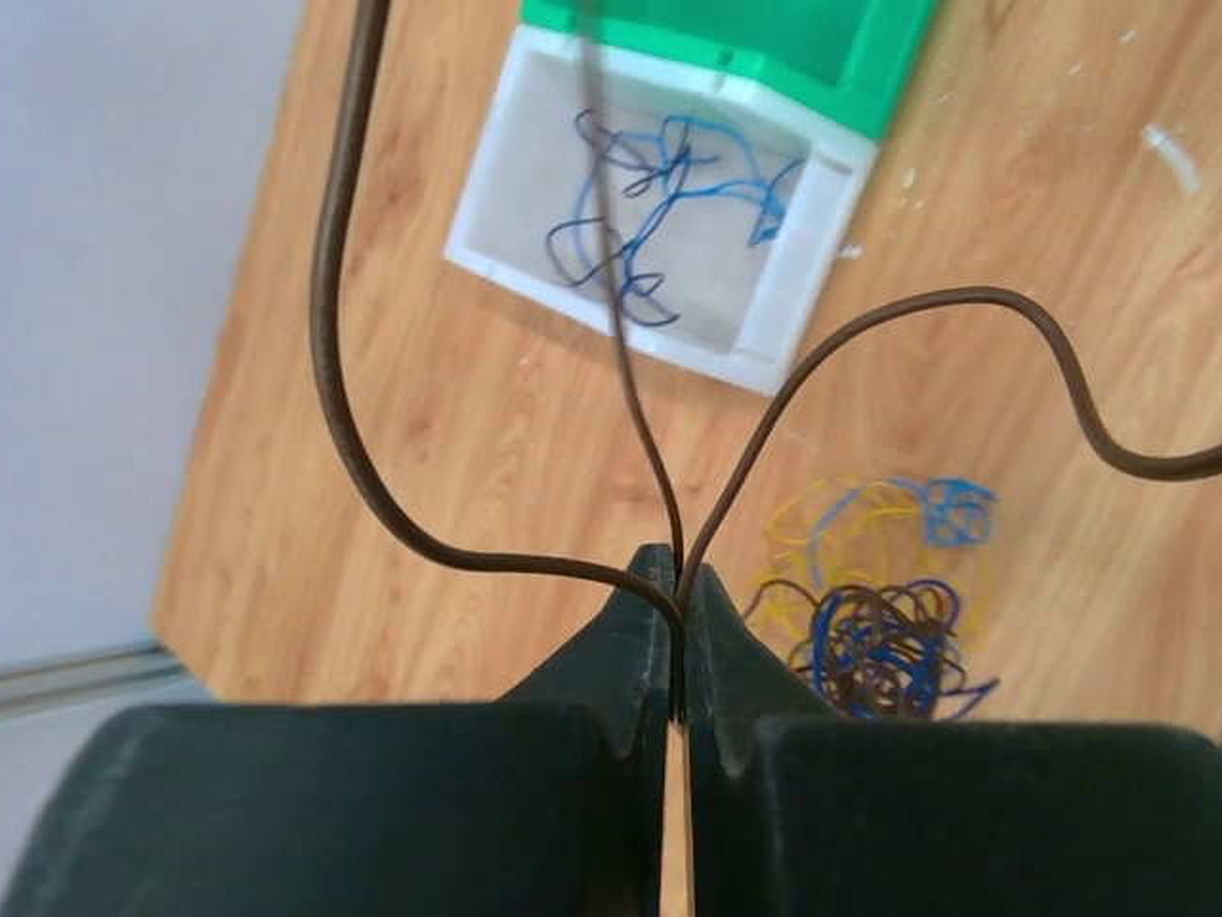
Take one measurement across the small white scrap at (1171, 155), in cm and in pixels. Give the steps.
Real size ≈ 3.3 cm
Edges: (1146, 126), (1199, 186)
Size in pixels = √((1199 - 1146)² + (186 - 126)²) = 80 px
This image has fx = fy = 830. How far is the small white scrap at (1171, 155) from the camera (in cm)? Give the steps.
Depth = focal length × real size / size in pixels = 830 × 3.3 / 80 = 34.2 cm
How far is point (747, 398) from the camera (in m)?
0.425
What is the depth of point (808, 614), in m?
0.408
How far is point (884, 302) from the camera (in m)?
0.389
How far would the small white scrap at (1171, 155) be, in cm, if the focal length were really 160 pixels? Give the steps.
Depth = focal length × real size / size in pixels = 160 × 3.3 / 80 = 6.6 cm
